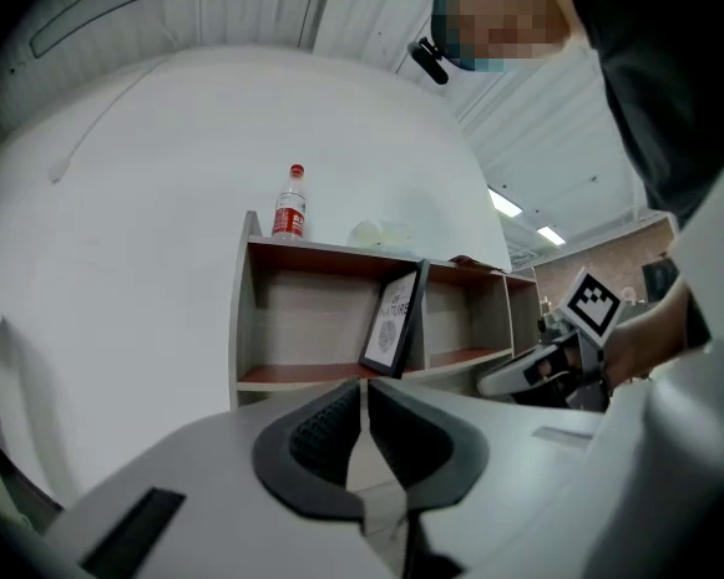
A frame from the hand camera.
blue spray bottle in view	0
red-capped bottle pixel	(287, 206)
